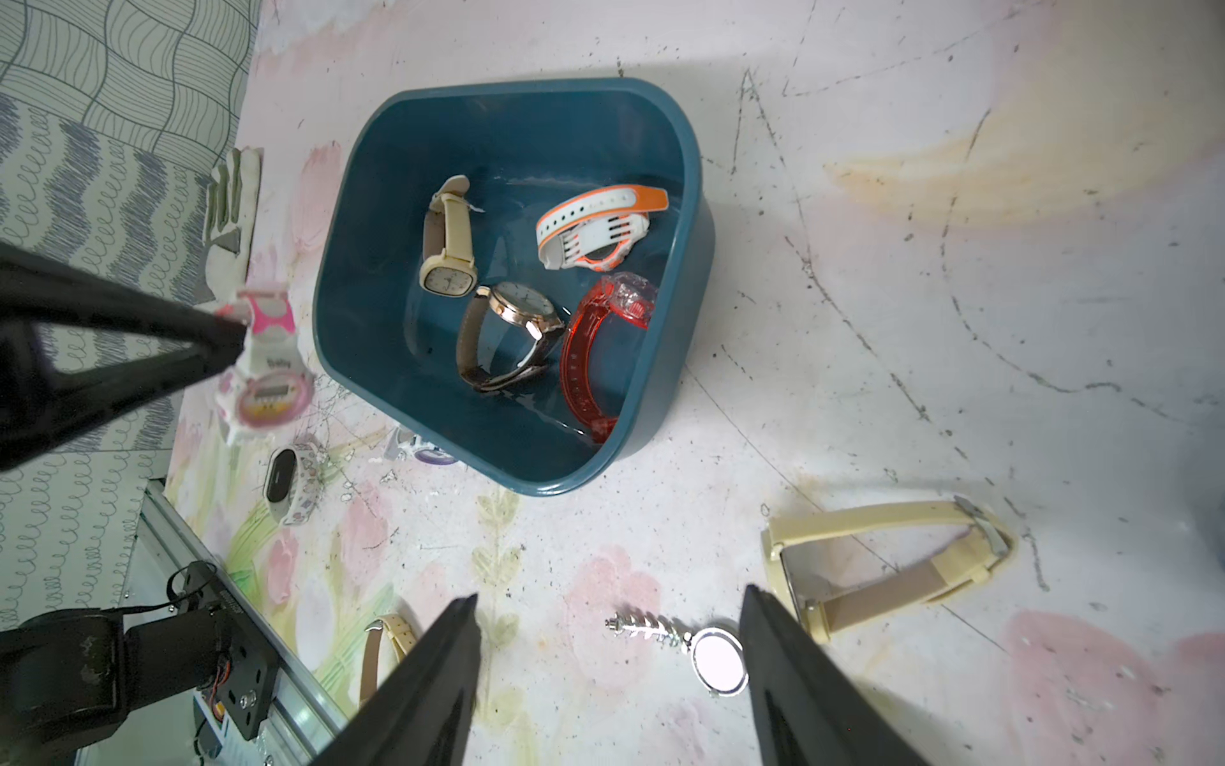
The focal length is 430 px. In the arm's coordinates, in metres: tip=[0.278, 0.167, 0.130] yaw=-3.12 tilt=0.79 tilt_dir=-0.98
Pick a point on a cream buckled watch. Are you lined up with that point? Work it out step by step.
Cream buckled watch: at (967, 562)
Going straight down, the gripper lands at: (731, 538)
Error right in the image ≈ 0.082 m
Error up in the image ≈ 0.002 m
Image right, in the arm's axes = (cos(yaw), sin(yaw)) = (cos(-3.12), sin(-3.12)) = (-1.000, -0.022)
Image up, in the arm's axes = (-sin(yaw), cos(yaw)) = (0.022, -1.000)
Move = error right × image right + error up × image up = 0.082 × (-1.000, -0.022) + 0.002 × (0.022, -1.000) = (-0.082, -0.004) m
Goal = tip + move = (0.278, 0.167) + (-0.082, -0.004) = (0.196, 0.163) m
Distance to move = √((-0.082)² + (-0.004)²) = 0.082 m
Lined up (within 0.02 m)? 0.082 ≥ 0.02, so no
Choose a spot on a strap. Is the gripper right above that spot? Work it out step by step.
Strap: at (389, 626)
Going straight down, the gripper lands at: (731, 538)
Error right in the image ≈ -0.228 m
Error up in the image ≈ -0.070 m
Image right, in the arm's axes = (cos(yaw), sin(yaw)) = (cos(-3.12), sin(-3.12)) = (-1.000, -0.022)
Image up, in the arm's axes = (-sin(yaw), cos(yaw)) = (0.022, -1.000)
Move = error right × image right + error up × image up = -0.228 × (-1.000, -0.022) + (-0.070) × (0.022, -1.000) = (0.226, 0.075) m
Goal = tip + move = (0.278, 0.167) + (0.226, 0.075) = (0.504, 0.242) m
Distance to move = √(0.226² + 0.075²) = 0.238 m
Lined up (within 0.02 m)? 0.238 ≥ 0.02, so no
